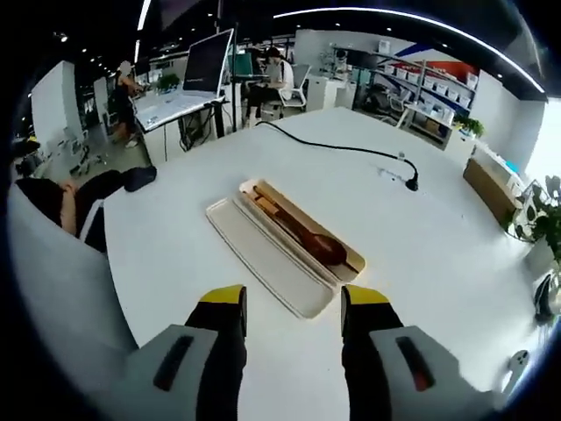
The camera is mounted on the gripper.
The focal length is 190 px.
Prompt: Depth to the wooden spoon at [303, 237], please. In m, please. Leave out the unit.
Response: 0.268

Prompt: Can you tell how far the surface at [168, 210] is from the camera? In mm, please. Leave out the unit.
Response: 304

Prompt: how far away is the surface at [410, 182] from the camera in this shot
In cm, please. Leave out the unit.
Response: 41.8

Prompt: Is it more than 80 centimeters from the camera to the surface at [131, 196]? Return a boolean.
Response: false

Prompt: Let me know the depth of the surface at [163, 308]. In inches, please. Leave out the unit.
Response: 6.9

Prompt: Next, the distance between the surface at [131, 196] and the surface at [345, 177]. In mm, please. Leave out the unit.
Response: 522

